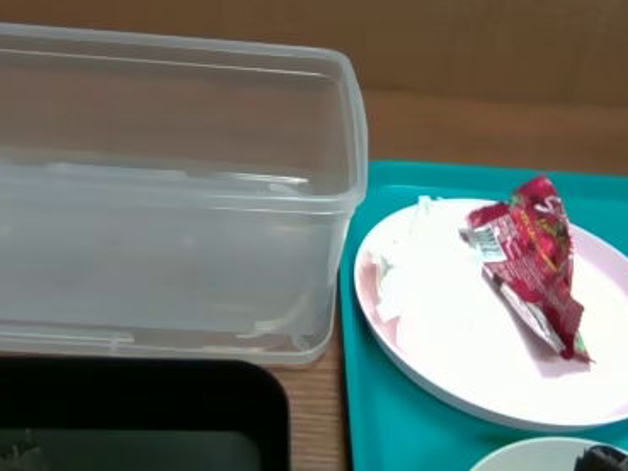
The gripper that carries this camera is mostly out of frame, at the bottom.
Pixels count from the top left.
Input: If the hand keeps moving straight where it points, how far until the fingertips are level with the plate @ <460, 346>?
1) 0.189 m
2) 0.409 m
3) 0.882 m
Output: 1
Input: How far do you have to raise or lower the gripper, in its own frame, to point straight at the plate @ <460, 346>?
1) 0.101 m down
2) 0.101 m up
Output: 1
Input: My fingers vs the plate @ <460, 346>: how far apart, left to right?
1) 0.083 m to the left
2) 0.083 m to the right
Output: 2
